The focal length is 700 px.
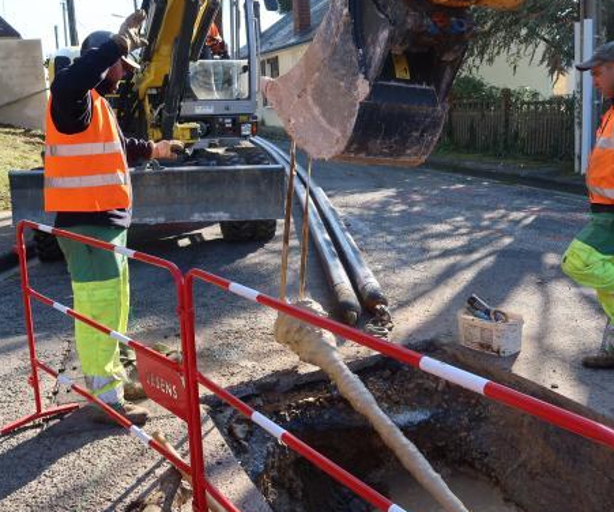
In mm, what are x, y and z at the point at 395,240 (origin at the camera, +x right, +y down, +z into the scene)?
(1071, -192, 8512)

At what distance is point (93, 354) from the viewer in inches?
151

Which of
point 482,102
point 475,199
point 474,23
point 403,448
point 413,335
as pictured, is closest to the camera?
point 403,448

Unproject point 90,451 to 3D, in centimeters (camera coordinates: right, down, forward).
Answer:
(-110, 99, 359)

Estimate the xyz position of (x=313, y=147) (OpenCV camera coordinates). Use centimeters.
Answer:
(3, -51, 326)

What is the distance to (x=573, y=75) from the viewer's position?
12818mm

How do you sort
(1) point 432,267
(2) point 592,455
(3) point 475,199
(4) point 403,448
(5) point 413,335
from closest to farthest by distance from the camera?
(4) point 403,448
(2) point 592,455
(5) point 413,335
(1) point 432,267
(3) point 475,199

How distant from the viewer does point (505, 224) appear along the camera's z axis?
9.43 m

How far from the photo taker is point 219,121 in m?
9.94

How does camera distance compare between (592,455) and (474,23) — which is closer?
(474,23)

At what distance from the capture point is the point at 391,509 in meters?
1.94

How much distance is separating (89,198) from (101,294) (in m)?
0.54

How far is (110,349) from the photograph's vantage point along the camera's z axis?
3832 mm

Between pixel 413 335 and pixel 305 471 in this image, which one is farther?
pixel 413 335

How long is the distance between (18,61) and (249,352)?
17.5 meters

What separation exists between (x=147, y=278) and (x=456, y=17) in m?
4.96

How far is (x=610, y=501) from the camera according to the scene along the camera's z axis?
3695mm

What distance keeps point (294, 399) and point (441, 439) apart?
37.8 inches

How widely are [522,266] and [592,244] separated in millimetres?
2936

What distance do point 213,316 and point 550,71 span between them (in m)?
13.8

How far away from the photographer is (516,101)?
18278 mm

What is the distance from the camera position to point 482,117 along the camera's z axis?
1960 cm
